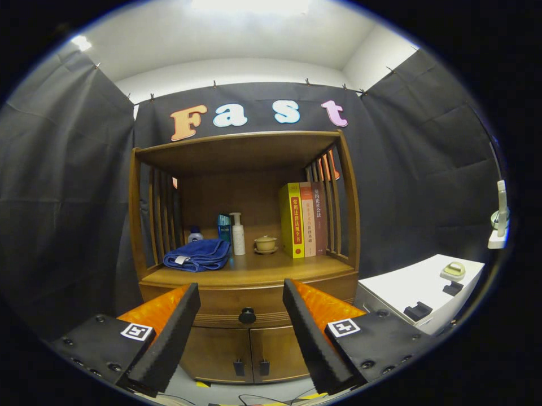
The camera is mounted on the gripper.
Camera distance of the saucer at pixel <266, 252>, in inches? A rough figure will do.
28 inches from the camera.
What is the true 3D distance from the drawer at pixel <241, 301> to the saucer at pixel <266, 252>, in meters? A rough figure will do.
It's about 0.34 meters.
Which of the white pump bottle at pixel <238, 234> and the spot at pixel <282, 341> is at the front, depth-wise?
the spot at pixel <282, 341>
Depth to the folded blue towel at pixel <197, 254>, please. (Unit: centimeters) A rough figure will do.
It's 52 centimeters away.
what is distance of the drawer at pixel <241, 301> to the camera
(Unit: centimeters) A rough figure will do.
Somewhere near 39 centimeters.
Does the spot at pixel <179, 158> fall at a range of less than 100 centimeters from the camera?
Yes.
